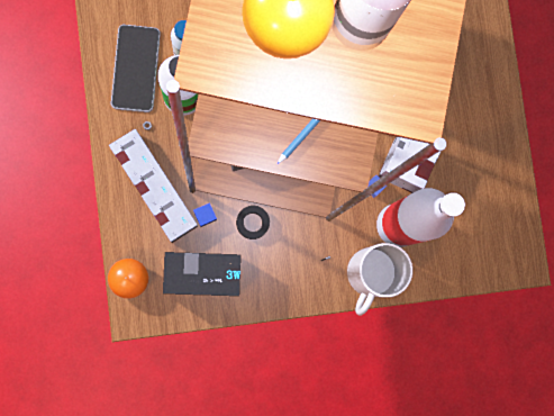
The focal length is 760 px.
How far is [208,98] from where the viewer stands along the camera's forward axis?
0.976 m

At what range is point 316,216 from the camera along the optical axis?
1.300m

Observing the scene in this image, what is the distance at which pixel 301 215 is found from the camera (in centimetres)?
129.8

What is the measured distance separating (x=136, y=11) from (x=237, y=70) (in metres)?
0.722

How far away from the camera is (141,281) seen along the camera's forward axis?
3.977 feet

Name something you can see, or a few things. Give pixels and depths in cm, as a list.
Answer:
- bottle (418, 217): 109.4 cm
- box (401, 153): 125.9 cm

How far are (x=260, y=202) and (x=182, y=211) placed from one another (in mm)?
133

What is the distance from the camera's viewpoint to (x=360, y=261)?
1195mm

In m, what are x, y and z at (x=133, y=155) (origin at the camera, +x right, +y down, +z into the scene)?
(-0.234, -0.085, 1.248)

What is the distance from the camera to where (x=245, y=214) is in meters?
1.271

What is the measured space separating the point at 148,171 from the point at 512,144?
0.632 metres

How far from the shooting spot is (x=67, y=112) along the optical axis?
6.710 feet

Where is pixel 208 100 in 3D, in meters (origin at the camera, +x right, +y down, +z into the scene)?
(-0.087, -0.136, 0.976)

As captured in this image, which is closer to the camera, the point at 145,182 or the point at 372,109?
the point at 372,109

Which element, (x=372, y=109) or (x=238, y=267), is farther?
(x=238, y=267)

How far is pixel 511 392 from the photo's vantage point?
6.755 feet

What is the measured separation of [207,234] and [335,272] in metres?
0.226
